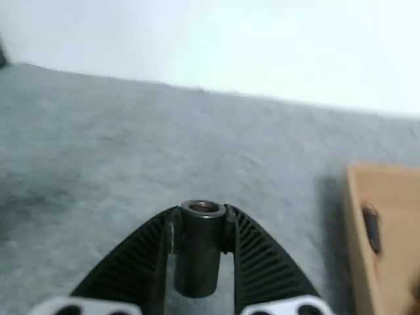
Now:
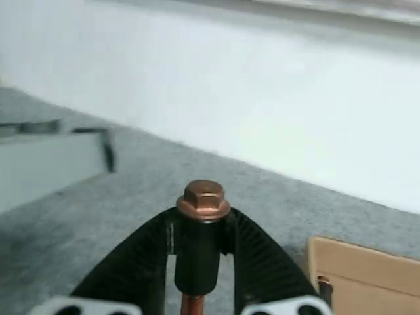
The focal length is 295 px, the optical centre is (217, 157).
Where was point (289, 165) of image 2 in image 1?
[316, 93]
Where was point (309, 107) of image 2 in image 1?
[333, 22]
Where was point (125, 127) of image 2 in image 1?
[140, 83]
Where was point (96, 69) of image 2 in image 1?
[98, 26]
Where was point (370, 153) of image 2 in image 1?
[408, 63]
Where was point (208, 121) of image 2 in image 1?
[222, 61]
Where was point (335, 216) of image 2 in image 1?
[373, 139]
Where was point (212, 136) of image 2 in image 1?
[229, 77]
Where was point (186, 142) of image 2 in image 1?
[204, 88]
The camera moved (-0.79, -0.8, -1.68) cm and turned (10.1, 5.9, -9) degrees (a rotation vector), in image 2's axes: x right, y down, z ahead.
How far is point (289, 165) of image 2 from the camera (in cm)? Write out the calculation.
In image 1: (316, 93)
Lens distortion: small
Corrected for the turn = (316, 93) rotated by (-10.1, -5.9, 9) degrees = (286, 160)
Disparity in y = 160 − 165 = -5 px, too small to triangulate
Depth by eye ≈ 47.4 cm
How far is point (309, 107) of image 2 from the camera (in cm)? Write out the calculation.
In image 1: (333, 22)
Lens distortion: small
Corrected for the turn = (333, 22) rotated by (-10.1, -5.9, 9) degrees = (308, 99)
Disparity in y = 99 − 107 = -8 px, too small to triangulate
Depth by eye ≈ 42.9 cm
